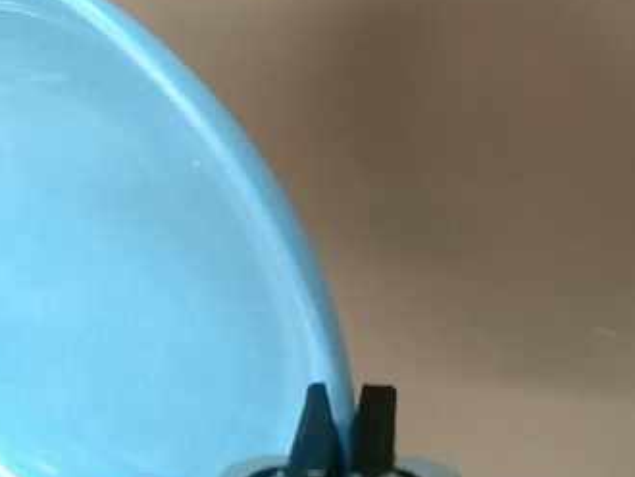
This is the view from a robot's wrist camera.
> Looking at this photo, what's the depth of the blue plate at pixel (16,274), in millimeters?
220 millimeters
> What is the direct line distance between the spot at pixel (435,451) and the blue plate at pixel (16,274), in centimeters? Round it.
25 centimeters
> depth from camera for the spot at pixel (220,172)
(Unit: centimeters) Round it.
17 centimeters
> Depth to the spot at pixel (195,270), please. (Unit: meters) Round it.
0.19 meters
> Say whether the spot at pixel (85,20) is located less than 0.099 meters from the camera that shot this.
no
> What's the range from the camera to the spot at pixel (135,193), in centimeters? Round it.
19 centimeters
